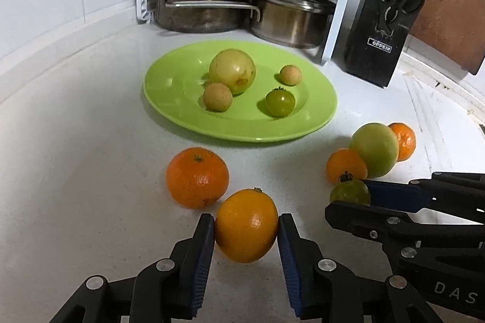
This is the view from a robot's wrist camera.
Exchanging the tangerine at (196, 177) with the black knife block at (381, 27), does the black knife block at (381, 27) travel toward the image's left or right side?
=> left
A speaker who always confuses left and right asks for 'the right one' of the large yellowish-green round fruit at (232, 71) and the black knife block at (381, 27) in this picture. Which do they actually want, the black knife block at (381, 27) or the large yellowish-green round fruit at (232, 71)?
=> the large yellowish-green round fruit
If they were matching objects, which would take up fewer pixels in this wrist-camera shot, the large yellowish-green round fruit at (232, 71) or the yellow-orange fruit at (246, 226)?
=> the large yellowish-green round fruit
